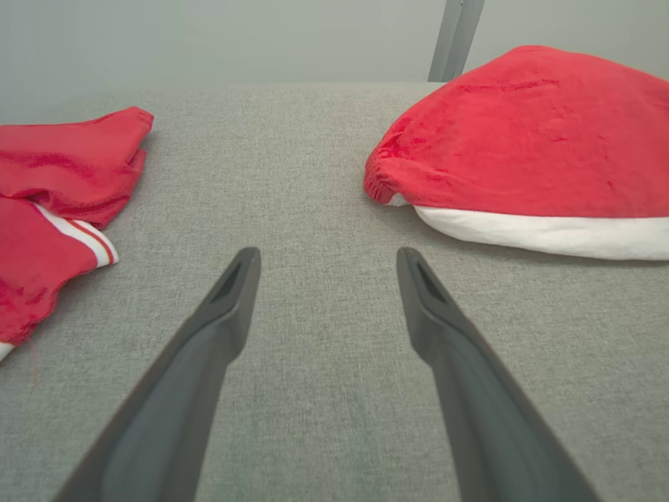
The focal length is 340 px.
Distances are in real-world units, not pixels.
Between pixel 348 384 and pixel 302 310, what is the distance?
0.046 metres

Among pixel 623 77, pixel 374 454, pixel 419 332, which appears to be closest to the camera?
pixel 419 332

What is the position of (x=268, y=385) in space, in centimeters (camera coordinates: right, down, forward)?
(-3.2, 6.5, 16.6)

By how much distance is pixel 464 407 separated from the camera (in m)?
0.065

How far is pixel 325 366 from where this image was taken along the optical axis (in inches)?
6.82

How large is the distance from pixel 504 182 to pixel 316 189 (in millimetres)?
124

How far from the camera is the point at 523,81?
23.7 centimetres

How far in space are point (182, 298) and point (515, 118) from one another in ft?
0.783

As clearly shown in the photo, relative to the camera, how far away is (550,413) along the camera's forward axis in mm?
169

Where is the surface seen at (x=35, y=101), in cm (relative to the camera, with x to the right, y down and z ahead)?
(-59.1, -29.6, 61.5)

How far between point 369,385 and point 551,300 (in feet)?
0.398

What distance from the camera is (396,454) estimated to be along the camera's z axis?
0.155 m

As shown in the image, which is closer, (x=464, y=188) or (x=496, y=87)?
(x=464, y=188)

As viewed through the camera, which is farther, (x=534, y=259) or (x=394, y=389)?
(x=534, y=259)

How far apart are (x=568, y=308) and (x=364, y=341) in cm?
12.2

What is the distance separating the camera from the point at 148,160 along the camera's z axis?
268 mm

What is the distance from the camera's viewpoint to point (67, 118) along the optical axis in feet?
1.059

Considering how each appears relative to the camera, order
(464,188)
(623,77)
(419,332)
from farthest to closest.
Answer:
(623,77) → (464,188) → (419,332)

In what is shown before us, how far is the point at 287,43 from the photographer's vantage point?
62.0cm

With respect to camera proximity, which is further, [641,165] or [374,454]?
[641,165]

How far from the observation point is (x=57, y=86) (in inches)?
23.79

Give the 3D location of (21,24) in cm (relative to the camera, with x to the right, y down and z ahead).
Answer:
(-53.9, -39.1, 52.2)

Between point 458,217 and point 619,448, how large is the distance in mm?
137
